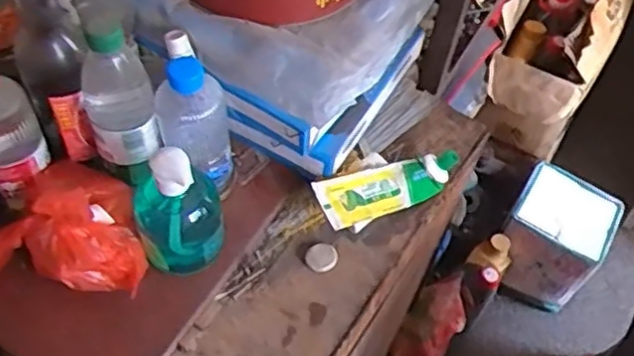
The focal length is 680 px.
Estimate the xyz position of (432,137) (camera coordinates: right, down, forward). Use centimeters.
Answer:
(14.4, -5.0, 84.0)

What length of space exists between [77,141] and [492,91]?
0.90m

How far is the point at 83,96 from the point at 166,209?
144mm

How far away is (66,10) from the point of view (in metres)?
0.68

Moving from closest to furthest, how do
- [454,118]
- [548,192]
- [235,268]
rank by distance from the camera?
1. [235,268]
2. [454,118]
3. [548,192]

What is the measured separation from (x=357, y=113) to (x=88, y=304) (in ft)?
1.20

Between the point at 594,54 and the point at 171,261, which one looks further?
the point at 594,54

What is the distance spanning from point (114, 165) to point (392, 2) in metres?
0.34

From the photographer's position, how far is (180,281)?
0.71m

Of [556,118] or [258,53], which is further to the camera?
[556,118]

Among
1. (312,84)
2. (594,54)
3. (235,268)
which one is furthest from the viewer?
(594,54)

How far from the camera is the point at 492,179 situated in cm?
161.8

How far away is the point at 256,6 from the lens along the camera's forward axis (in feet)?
2.26

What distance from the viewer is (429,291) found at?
4.607ft

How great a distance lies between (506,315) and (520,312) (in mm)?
36

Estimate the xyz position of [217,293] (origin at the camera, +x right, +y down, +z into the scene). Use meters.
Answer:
(-0.104, 0.121, 0.707)

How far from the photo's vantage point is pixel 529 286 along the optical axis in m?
1.53

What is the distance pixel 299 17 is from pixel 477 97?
2.377 ft

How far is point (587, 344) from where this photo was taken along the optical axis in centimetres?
155.5

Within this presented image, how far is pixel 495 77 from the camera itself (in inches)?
54.01

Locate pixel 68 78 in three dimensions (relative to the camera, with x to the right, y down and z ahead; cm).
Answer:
(-24.9, -10.0, 67.5)

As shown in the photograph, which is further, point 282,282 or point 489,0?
point 489,0

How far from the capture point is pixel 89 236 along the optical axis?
673 millimetres
